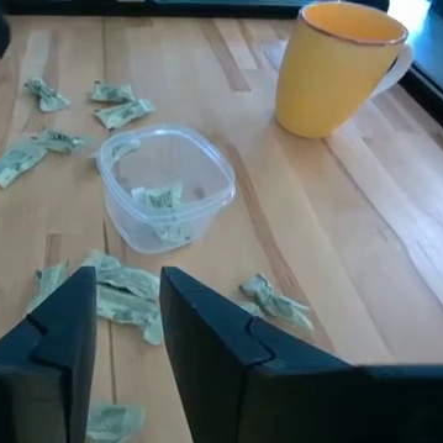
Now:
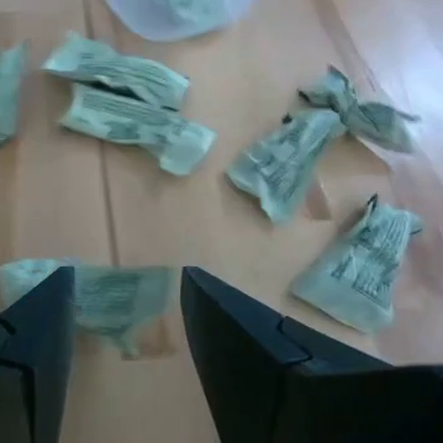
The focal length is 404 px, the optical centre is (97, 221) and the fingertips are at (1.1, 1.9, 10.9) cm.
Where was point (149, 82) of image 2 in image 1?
[139, 284]
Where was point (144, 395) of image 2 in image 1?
out of view
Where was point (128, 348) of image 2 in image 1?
out of view
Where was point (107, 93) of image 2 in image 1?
[114, 290]
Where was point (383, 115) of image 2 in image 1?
[285, 307]
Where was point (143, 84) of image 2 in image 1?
[135, 285]
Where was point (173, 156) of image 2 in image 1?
[151, 331]
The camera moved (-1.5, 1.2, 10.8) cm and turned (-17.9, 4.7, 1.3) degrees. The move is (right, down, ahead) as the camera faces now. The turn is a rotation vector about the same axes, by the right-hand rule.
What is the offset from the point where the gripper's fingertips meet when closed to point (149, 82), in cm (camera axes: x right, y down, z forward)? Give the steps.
Match in image 1: (139, 284)
Lens distortion: small
Corrected for the turn = (139, 284) rotated by (17.9, -4.7, -1.3) degrees = (105, 156)
Disparity in y = 156 - 82 = 74 px
Pixels from centre = 156 - 221 = -65 px
Depth = (focal length × move down - pixels from centre × move ahead) / disparity = (404 × 1.2 - (-65) × 10.8) / 74 = (484.8 - (-702)) / 74 = 1186.8 / 74 = 16.0 cm
Right of the camera = (x - centre x) × depth / focal length = (149 - 97) × 16.0 / 404 = 2.1 cm
Down from the camera = (y - centre y) × depth / focal length = (82 - 221) × 16.0 / 404 = -5.5 cm
Offset = (right, down, depth) - fingertips = (2.1, -5.5, 16.0) - (1.1, 1.9, 10.9) = (1.0, -7.4, 5.1) cm
Would closing now pinch that exact spot? no
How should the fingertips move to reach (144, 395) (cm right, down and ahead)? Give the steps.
Match in image 1: out of view, so can't triangulate
Depth by eye ≈ 12.2 cm
Right of the camera = (x - centre x) × depth / focal length = (144 - 97) × 12.2 / 404 = 1.4 cm
Down from the camera = (y - centre y) × depth / focal length = (395 - 221) × 12.2 / 404 = 5.3 cm
Offset = (right, down, depth) - fingertips = (1.4, 5.3, 12.2) - (1.1, 1.9, 10.9) = (0.3, 3.4, 1.3) cm
Would closing now pinch that exact spot? no
